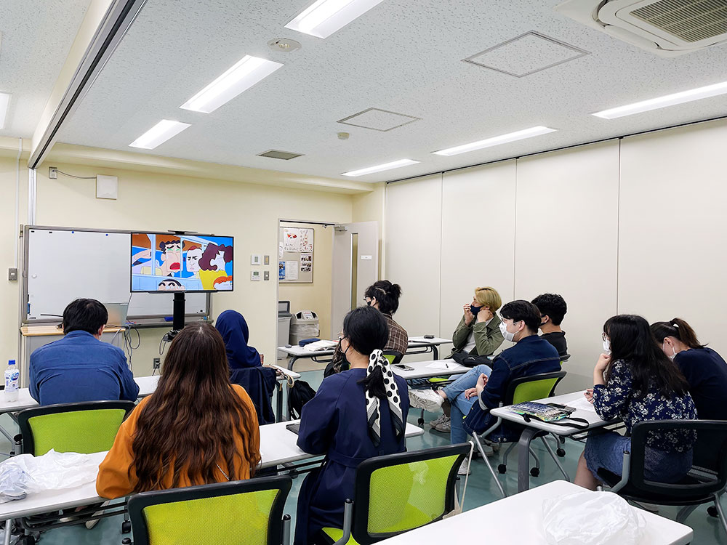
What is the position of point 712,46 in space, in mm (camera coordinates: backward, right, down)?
(-2814, 1902, -1231)

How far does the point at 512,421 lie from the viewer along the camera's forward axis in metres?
3.25

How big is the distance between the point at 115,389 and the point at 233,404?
1.35 metres

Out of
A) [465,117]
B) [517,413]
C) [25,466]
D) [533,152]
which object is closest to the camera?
[25,466]

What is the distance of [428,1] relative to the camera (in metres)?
2.37

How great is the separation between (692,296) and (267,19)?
3.84 meters

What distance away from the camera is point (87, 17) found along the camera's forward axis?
2.87 metres

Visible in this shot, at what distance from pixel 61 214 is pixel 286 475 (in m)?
5.54

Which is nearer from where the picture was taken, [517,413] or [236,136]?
[517,413]

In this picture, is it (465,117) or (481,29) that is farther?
(465,117)

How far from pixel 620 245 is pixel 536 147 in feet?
4.24

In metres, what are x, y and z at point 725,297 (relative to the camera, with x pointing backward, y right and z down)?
(-4.02, 2.82, 0.20)

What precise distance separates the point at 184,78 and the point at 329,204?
4493 mm

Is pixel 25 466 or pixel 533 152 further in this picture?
pixel 533 152

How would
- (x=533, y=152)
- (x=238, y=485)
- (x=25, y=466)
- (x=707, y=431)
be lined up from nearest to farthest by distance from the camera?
(x=238, y=485)
(x=25, y=466)
(x=707, y=431)
(x=533, y=152)

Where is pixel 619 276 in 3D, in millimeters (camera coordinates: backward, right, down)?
(-4715, 2335, 37)

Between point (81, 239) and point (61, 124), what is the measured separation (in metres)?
2.30

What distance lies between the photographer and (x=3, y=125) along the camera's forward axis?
486 centimetres

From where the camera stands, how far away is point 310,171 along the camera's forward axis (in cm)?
673

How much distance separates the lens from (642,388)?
248 cm

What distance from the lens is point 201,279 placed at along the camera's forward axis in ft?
19.8

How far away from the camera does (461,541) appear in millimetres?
1443

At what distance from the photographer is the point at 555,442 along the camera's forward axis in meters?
4.44
